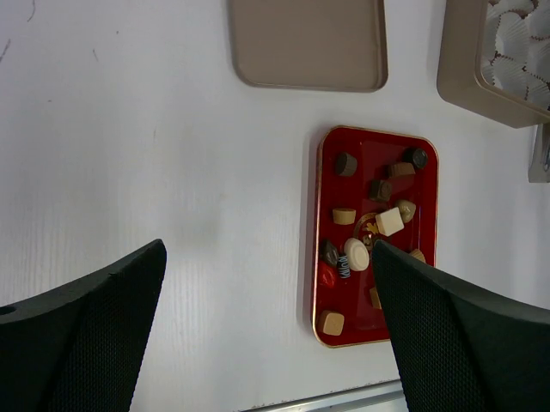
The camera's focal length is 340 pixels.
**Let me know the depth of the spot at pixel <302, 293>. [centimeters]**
36.4 cm

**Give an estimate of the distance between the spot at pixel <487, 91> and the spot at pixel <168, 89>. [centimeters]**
36.5 cm

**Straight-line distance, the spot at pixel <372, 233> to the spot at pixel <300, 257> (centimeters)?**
9.6 cm

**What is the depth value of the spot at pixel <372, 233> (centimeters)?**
39.5 cm

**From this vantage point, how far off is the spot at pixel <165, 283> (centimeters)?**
31.0 cm

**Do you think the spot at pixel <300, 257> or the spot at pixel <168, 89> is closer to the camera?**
the spot at pixel <168, 89>

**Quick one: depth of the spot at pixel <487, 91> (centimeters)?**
40.0 cm

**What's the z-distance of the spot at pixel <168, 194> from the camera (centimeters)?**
31.1 cm

